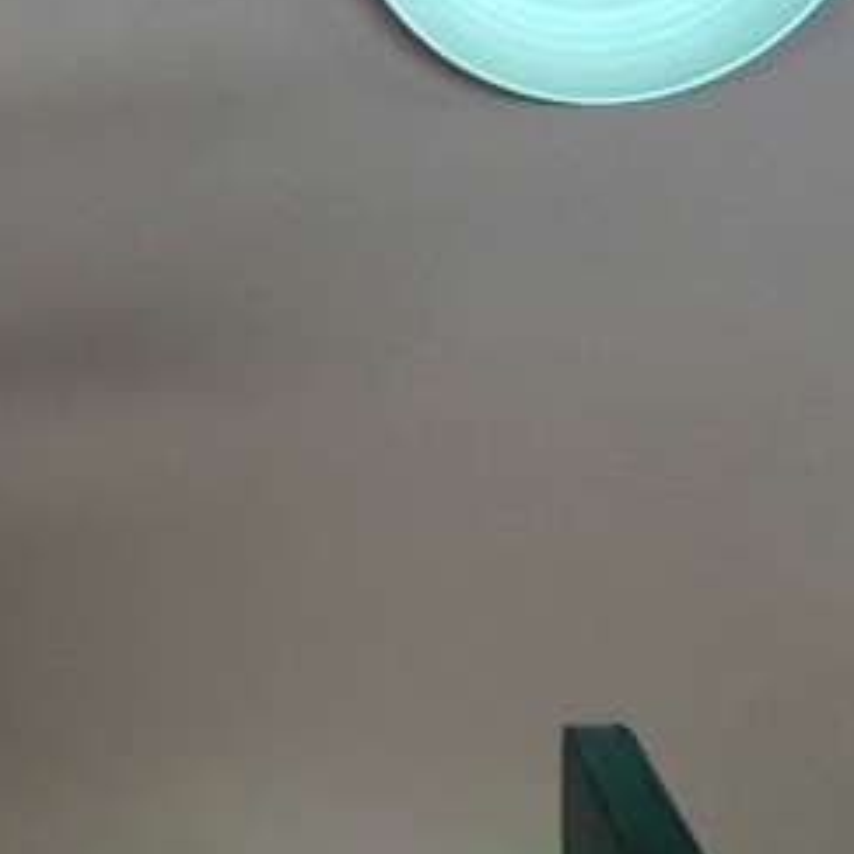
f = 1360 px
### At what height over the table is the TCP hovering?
44.7 centimeters.

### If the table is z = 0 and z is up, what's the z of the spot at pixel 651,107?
0.0 centimeters.

